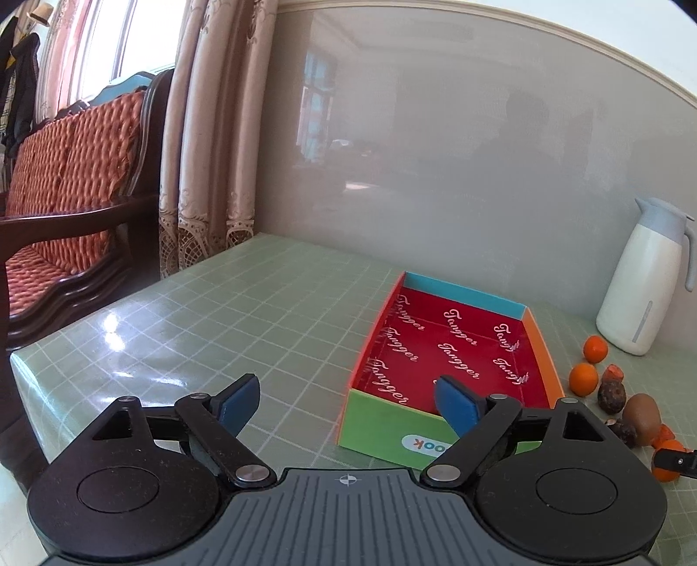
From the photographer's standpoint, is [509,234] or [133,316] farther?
[509,234]

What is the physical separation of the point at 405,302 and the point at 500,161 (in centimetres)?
33.4

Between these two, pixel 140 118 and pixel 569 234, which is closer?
pixel 569 234

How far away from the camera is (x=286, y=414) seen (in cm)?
24.0

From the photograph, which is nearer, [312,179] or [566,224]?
[566,224]

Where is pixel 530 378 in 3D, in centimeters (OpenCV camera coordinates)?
(18.7, 7.9, 29.0)

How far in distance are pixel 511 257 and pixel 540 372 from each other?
13.54 inches

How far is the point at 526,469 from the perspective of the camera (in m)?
0.06

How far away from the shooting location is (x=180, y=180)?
1.802ft

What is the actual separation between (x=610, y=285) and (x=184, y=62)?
0.91 m

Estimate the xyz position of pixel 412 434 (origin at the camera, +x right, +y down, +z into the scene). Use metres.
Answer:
(0.040, 0.084, 0.189)

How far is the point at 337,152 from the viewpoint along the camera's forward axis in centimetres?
59.7

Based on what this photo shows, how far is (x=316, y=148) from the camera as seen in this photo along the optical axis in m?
0.61

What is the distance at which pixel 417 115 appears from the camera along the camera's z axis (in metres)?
0.52

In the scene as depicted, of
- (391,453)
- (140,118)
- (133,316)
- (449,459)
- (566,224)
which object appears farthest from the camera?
(140,118)

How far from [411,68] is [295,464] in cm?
63.7

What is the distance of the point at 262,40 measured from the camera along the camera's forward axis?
1.568 ft

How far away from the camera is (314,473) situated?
0.06m

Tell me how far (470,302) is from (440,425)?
23.9 centimetres

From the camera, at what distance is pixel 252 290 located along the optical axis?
1.363ft

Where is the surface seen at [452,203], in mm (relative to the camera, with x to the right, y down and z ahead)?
(193, -178, 560)

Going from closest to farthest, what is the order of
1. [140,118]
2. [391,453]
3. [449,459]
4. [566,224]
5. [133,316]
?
[449,459]
[391,453]
[133,316]
[566,224]
[140,118]

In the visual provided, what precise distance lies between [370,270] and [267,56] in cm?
48.8
